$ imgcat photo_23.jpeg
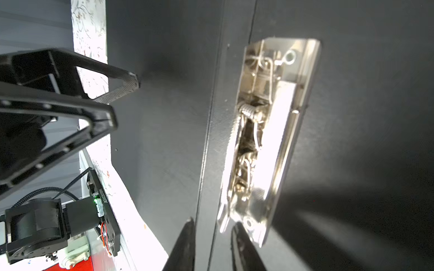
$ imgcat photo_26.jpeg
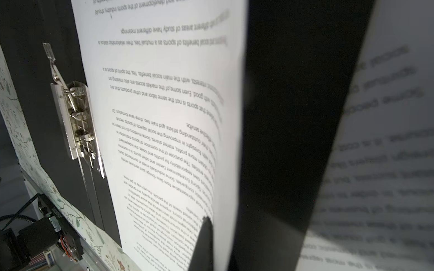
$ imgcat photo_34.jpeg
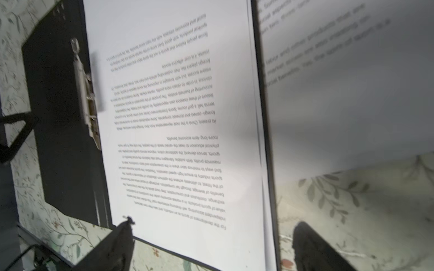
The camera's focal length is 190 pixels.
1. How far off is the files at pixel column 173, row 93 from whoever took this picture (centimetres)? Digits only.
17.0
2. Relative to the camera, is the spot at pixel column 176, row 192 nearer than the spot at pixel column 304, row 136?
no
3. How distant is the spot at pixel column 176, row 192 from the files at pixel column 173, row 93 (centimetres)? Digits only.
8.9
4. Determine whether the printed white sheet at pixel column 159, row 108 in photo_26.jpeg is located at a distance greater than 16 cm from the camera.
no
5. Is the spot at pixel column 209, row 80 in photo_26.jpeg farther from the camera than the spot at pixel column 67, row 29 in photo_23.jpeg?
no
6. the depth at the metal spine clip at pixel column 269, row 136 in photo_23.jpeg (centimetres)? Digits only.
8.9
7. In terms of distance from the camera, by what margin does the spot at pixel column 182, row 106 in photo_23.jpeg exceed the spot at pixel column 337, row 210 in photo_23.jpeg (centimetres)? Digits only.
6.1
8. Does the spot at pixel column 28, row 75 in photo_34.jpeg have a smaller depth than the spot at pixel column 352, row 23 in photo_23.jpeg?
no
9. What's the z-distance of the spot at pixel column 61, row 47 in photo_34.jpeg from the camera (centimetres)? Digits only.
26.9
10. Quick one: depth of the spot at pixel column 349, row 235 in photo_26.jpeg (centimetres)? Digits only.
8.4
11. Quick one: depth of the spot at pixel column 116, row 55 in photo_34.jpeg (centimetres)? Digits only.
20.5
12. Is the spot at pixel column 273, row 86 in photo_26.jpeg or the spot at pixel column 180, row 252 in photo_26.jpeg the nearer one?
spot at pixel column 273, row 86 in photo_26.jpeg
